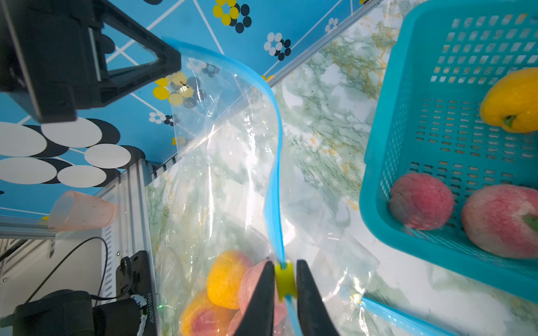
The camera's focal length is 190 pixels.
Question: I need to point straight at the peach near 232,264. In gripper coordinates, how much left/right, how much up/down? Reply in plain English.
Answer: The in-plane displacement from the gripper axis to the peach near 232,264 amounts to 2.6 inches left and 5.7 inches down.

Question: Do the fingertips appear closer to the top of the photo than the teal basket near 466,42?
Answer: No.

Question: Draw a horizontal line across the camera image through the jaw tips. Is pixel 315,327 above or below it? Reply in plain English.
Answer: Pixel 315,327 appears below the jaw tips in the camera image.

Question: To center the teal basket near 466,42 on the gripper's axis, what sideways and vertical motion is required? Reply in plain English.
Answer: You point straight at the teal basket after moving 9.0 inches right and 4.4 inches up.

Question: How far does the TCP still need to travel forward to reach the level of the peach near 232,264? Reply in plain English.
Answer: The along-axis distance from the fingertips to the peach near 232,264 works out to 4.4 inches.

